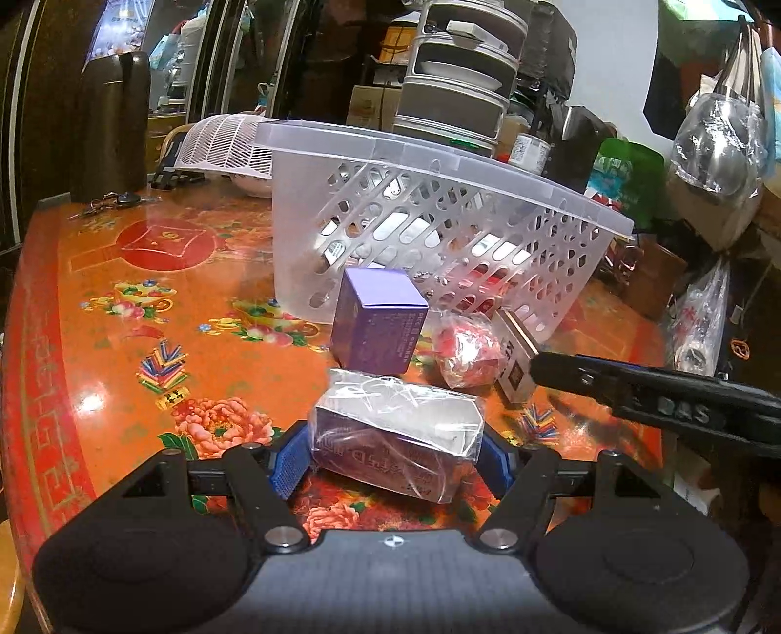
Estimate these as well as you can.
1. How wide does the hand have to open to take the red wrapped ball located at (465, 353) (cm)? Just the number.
4.1
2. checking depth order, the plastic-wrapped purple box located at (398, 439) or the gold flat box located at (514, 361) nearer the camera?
plastic-wrapped purple box
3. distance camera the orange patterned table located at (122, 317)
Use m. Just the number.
0.210
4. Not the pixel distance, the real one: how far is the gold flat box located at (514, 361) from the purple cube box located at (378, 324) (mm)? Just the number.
88
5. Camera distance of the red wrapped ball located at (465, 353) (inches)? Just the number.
8.2
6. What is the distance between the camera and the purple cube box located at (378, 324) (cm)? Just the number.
18.9
